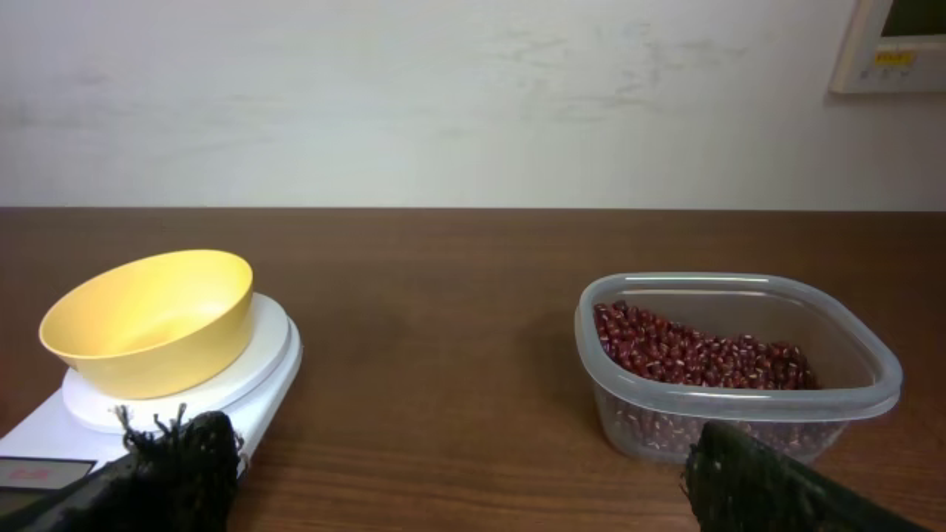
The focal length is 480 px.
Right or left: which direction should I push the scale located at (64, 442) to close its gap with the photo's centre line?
right
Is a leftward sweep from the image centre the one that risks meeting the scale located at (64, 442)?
yes
